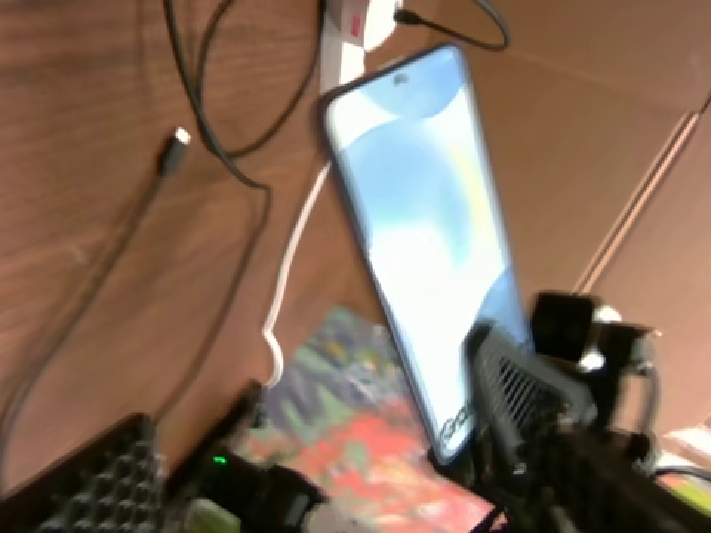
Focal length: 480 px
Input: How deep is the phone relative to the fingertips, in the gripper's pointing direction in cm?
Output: 10.0
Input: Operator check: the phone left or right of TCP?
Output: right
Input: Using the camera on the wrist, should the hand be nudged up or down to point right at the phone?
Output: up
